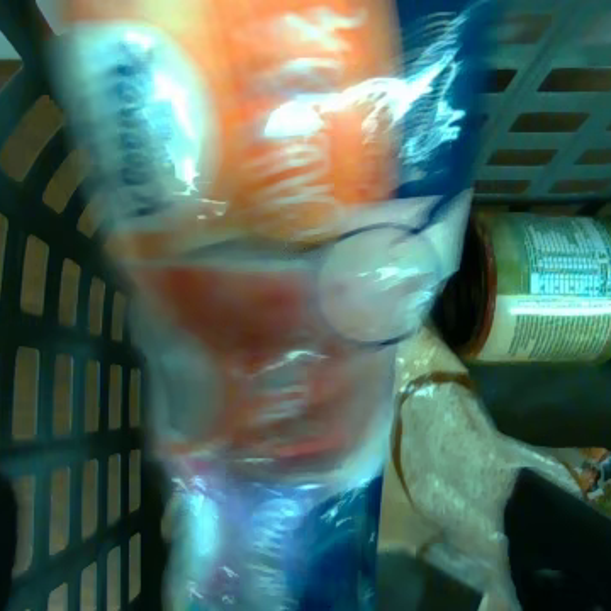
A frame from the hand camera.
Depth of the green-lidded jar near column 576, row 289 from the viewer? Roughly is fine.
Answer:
Relative to the camera, the green-lidded jar near column 576, row 289 sits at a depth of 21 cm.
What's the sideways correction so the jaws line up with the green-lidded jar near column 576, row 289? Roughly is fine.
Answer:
The left/right displacement of the green-lidded jar near column 576, row 289 relative to the tool tip is 12 cm to the right.
